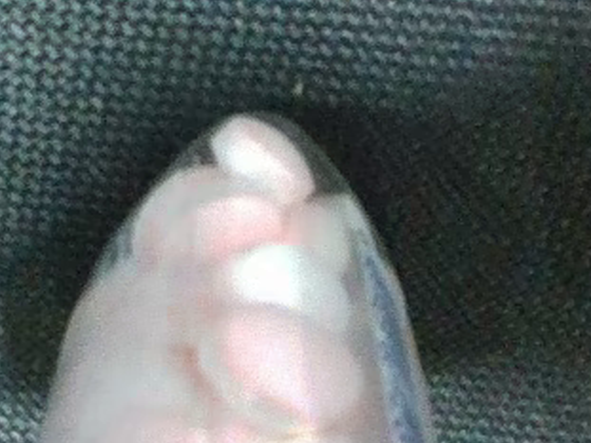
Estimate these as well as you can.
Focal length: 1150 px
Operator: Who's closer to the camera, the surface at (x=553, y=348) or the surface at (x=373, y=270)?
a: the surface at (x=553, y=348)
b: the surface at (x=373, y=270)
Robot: b
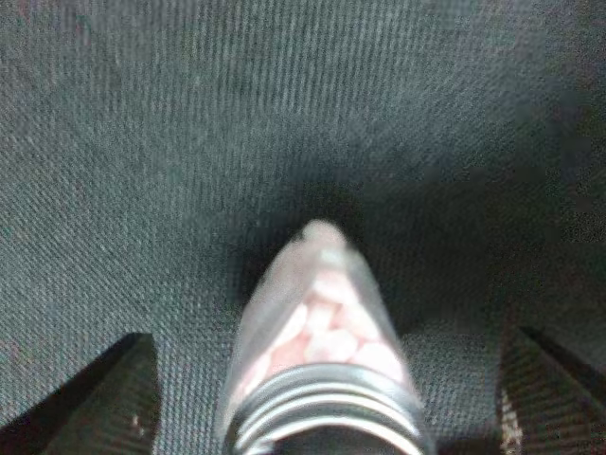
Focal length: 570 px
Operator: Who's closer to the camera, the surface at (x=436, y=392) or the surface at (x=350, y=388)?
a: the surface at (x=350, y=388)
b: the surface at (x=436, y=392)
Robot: a
